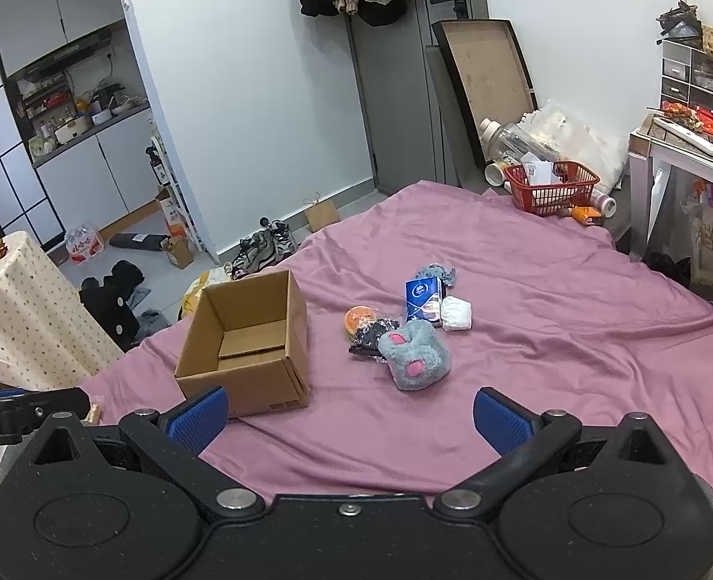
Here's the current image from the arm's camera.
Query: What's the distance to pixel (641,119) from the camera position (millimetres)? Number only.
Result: 749
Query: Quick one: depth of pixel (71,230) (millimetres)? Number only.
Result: 2013
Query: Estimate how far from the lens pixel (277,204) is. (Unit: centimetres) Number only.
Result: 170.9
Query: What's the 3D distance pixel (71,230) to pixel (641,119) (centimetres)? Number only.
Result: 296.6
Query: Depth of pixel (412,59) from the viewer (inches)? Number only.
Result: 52.0
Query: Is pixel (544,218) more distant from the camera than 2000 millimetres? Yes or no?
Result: No.
